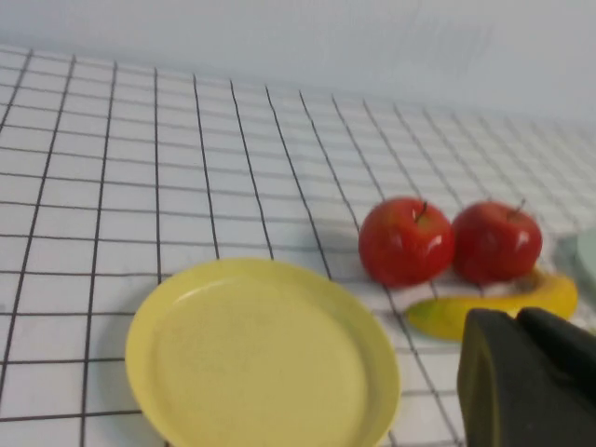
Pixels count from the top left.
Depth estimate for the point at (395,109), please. 78.1 centimetres
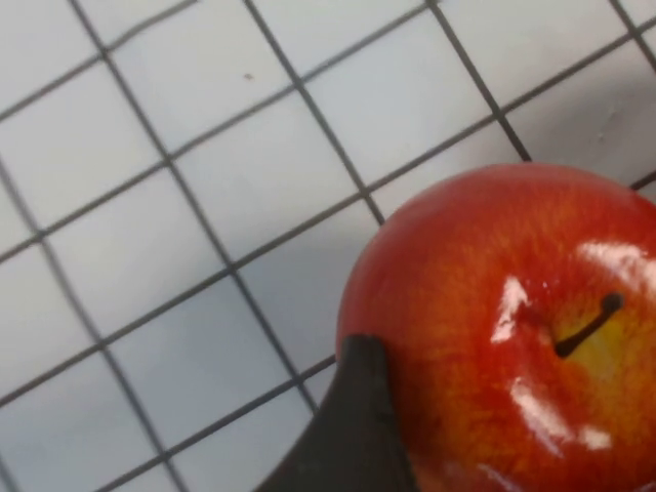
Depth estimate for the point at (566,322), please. 9.5 centimetres
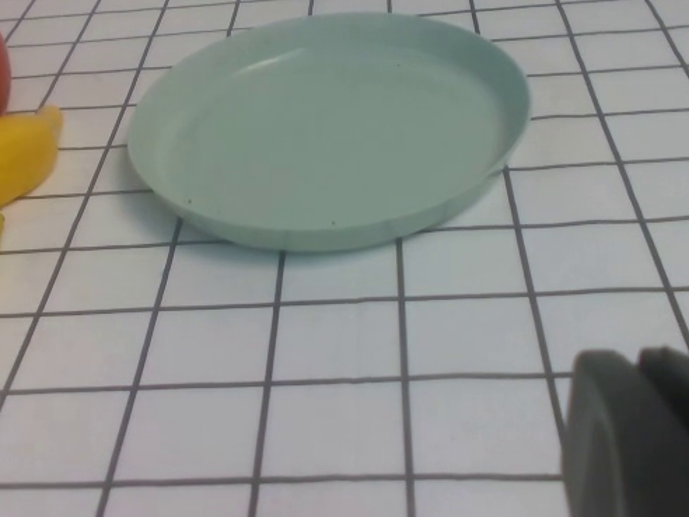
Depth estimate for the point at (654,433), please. 9.8 centimetres
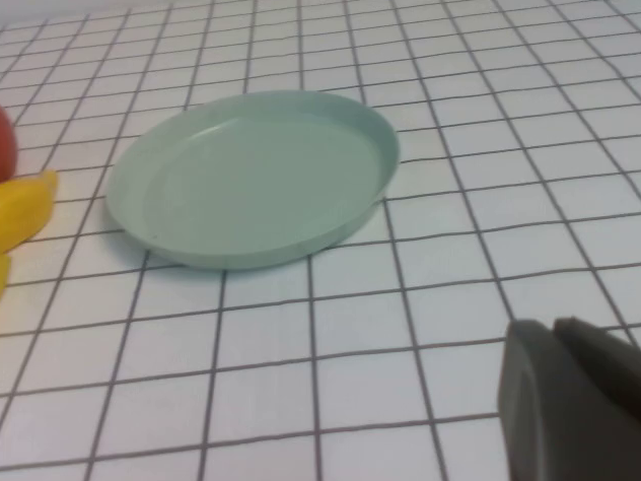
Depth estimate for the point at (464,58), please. 55.8 centimetres
